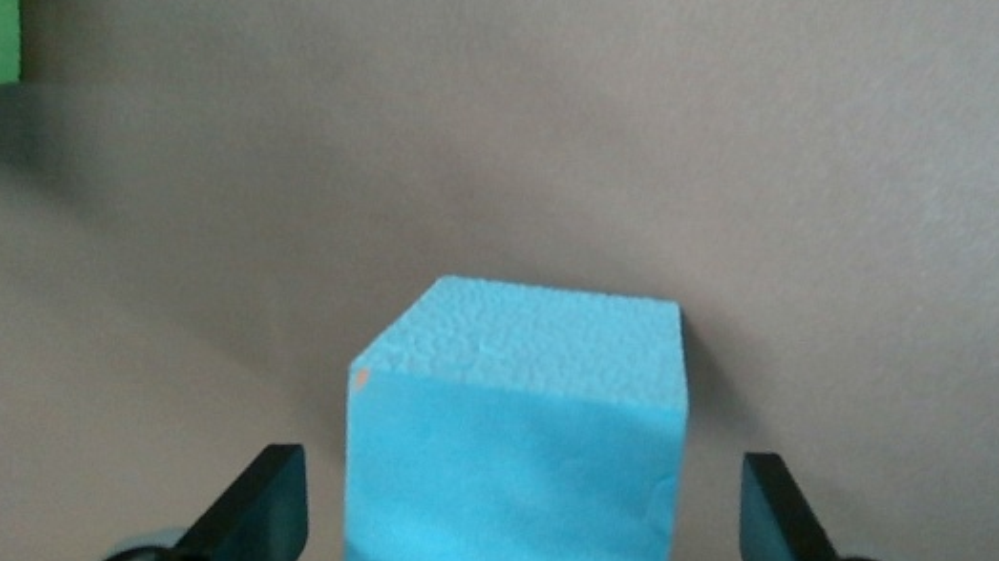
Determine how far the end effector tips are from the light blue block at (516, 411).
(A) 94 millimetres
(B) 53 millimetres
(B) 53 millimetres
